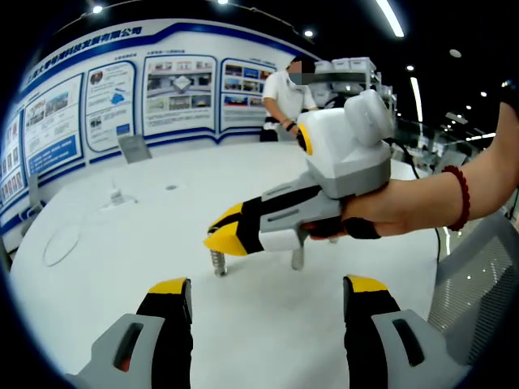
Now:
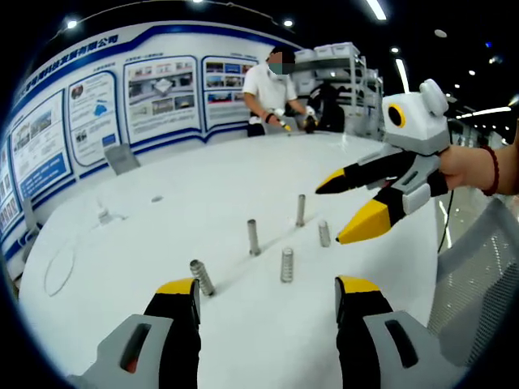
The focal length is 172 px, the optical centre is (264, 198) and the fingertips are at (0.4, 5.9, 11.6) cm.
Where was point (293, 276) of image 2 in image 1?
[302, 264]
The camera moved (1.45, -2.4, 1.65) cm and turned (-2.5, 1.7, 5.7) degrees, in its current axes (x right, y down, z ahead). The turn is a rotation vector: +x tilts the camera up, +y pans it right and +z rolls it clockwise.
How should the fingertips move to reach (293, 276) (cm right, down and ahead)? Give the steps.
Match in image 1: (302, 264)
Lens distortion: small
Without the rotation = (302, 264) rotated by (2.5, -1.7, -5.7) degrees = (302, 251)
Parallax in y = 251 - 276 = -25 px
Pixels from centre = 251 - 198 = 53 px
Depth = (focal length · move down - pixels from centre · move ahead) / parallax = (172 · (-2.4) - 53 · 1.65) / (-25) = (-412.8 - 87.45) / (-25) = -500.25 / (-25) = 20.0 cm
Right of the camera ≈ 3.7 cm
Down from the camera ≈ 9.8 cm
Offset = (right, down, depth) - fingertips = (3.7, 9.8, 20.0) - (0.4, 5.9, 11.6) = (3.3, 3.9, 8.4) cm
Would the fingertips close on that exact spot? no
